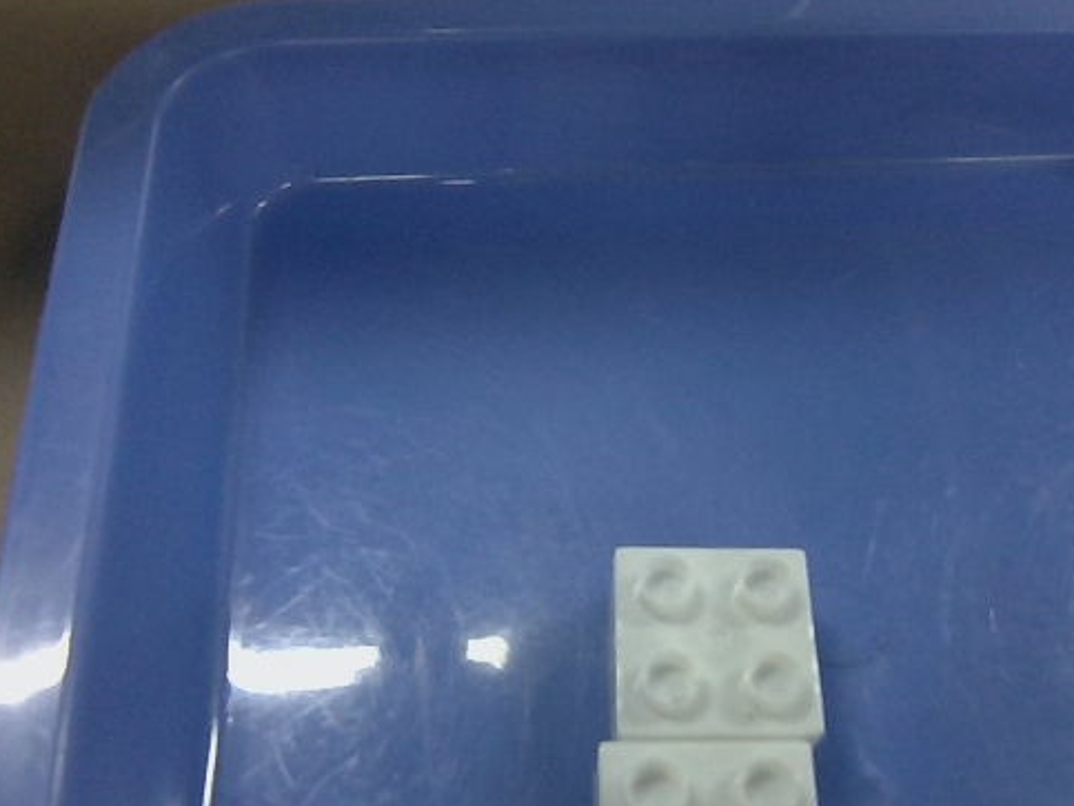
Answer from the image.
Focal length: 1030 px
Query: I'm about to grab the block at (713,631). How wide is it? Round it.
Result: 0.03 metres.
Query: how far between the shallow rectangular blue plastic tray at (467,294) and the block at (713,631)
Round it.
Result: 0.10 metres.
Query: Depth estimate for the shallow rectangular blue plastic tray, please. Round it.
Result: 0.22 metres.
